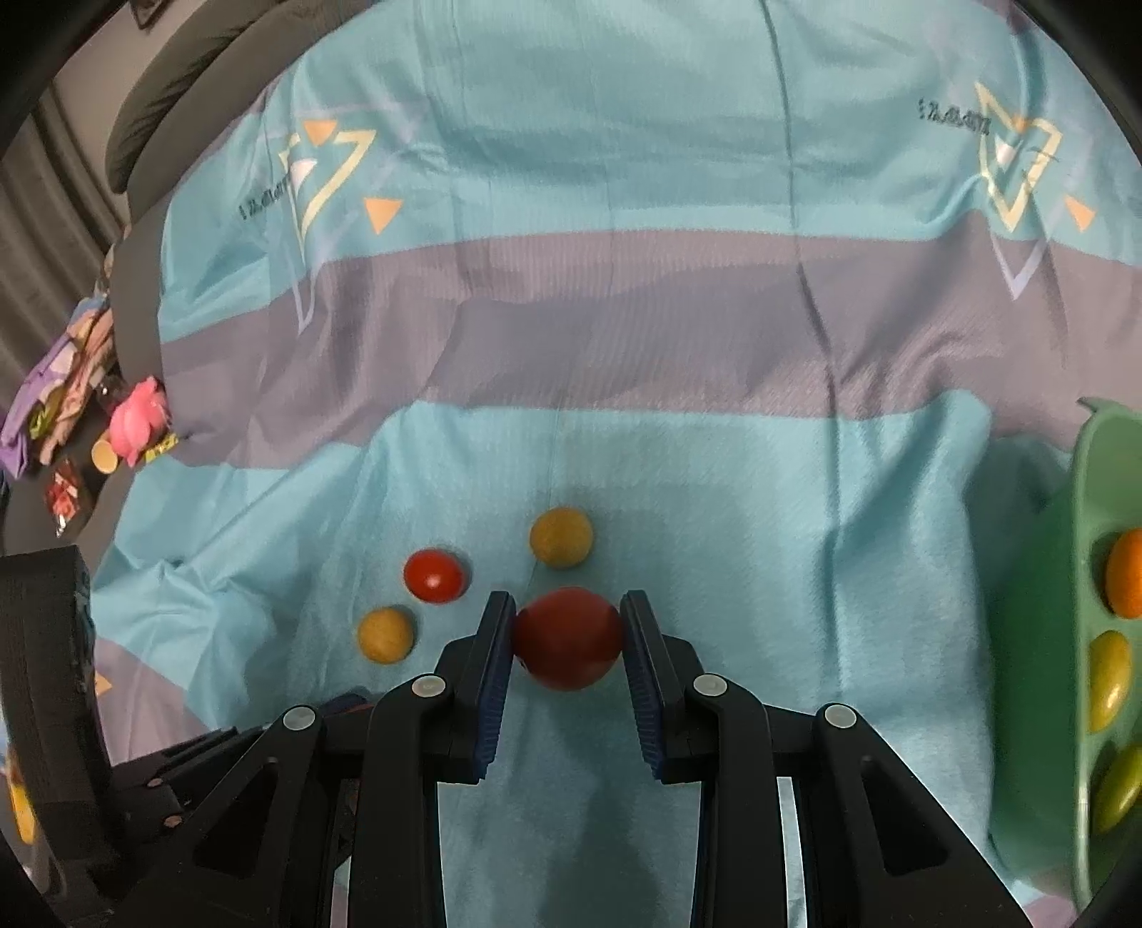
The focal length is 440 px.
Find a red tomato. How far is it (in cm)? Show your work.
Pixel: (568, 637)
Endpoints: (539, 596), (600, 678)
Span in pixels = √((600 − 539)² + (678 − 596)²) = 102 px
Actual span ≈ 2.7 cm
Distance from the camera = focal length × actual span / span in pixels = 440 × 2.7 / 102 = 11.6 cm
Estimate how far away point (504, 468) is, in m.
0.205
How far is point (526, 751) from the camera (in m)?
0.146
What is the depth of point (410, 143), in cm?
23.6
